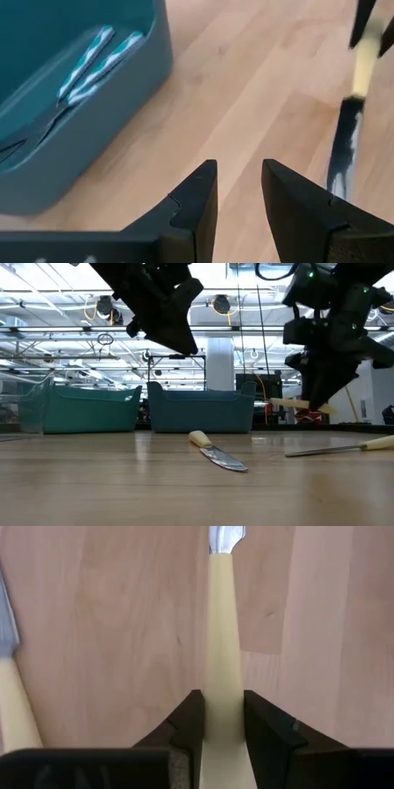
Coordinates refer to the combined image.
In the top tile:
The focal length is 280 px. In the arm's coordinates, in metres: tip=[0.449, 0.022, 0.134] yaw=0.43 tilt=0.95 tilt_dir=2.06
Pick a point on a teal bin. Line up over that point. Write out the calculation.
Teal bin: at (45, 70)
Going straight down, the gripper lands at: (241, 248)
Gap right in the picture: about -0.235 m
Gap up in the picture: about 0.214 m
Picture right, in the arm's axes = (cos(yaw), sin(yaw)) = (cos(0.43), sin(0.43)) = (0.909, 0.417)
Picture up, in the arm's axes = (-sin(yaw), cos(yaw)) = (-0.417, 0.909)
Move = gap right * picture right + gap up * picture up = -0.235 * (0.909, 0.417) + 0.214 * (-0.417, 0.909) = (-0.303, 0.097) m
Target = tip + move = (0.449, 0.022) + (-0.303, 0.097) = (0.146, 0.119) m
Distance to move = sqrt((-0.303)^2 + 0.097^2) = 0.318 m
Lined up already (within 0.02 m)? 0.318 >= 0.02, so no
